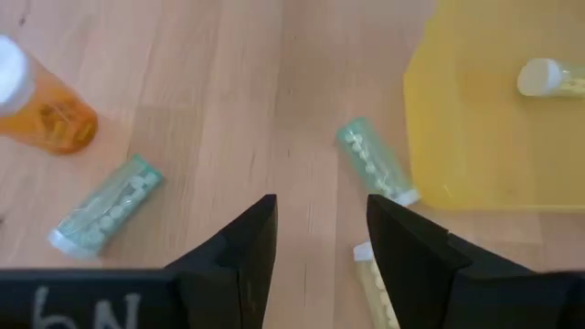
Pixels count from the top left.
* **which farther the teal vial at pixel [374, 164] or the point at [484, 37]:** the point at [484, 37]
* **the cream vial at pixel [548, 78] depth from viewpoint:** 21.2 centimeters
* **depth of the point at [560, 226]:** 20.1 centimeters
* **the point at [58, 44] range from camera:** 20.5 centimeters
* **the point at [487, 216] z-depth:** 19.9 centimeters
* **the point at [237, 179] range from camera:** 19.1 centimeters
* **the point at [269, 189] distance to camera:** 19.1 centimeters
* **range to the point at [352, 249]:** 18.5 centimeters
